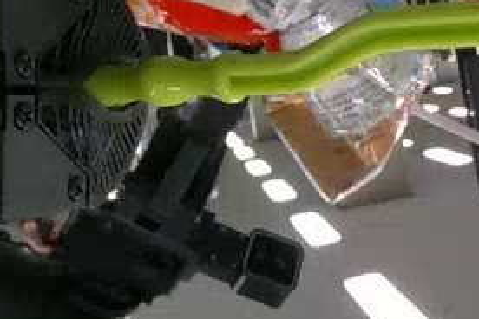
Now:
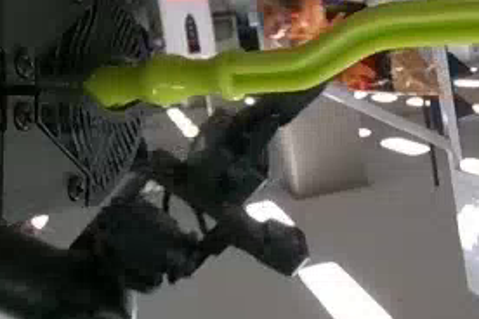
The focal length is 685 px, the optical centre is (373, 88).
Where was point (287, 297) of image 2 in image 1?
[329, 308]
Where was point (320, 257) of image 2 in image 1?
[362, 268]
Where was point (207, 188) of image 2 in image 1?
moved
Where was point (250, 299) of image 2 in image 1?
[296, 308]
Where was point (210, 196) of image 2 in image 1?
moved
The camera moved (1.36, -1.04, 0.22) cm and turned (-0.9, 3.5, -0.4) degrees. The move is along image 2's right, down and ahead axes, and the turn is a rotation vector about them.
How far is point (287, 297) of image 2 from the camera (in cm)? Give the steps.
In image 1: (329, 308)
Lens distortion: small
Corrected for the turn = (329, 308) rotated by (0.9, -3.5, 0.4) degrees = (286, 297)
Disparity in x = 286 − 287 = -1 px, too small to triangulate
Depth by eye ≈ 446.6 cm
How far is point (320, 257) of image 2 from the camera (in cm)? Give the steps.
In image 1: (362, 268)
Lens distortion: small
Corrected for the turn = (362, 268) rotated by (0.9, -3.5, 0.4) degrees = (319, 257)
Disparity in x = 319 − 320 = -1 px, too small to triangulate
Depth by eye ≈ 510.7 cm
